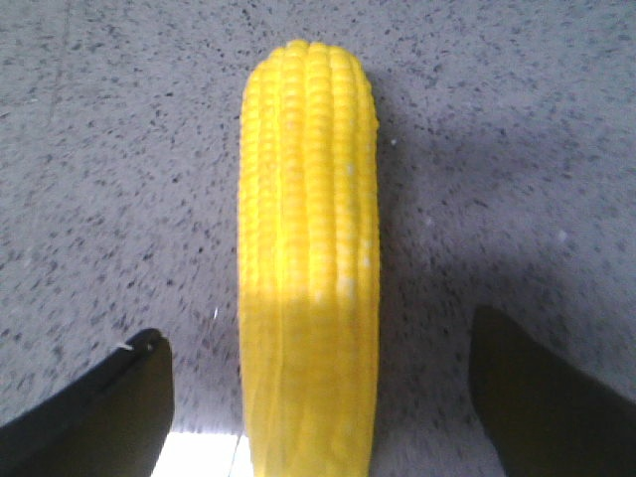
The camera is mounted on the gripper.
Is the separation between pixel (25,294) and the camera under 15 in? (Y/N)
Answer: Y
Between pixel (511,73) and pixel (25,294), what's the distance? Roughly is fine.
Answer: approximately 9 in
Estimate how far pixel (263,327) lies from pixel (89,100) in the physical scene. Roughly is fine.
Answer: approximately 5 in
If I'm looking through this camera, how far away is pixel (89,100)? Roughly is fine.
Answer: approximately 8 in
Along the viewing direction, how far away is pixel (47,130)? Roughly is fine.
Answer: approximately 8 in
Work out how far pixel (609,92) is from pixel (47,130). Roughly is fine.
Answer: approximately 10 in
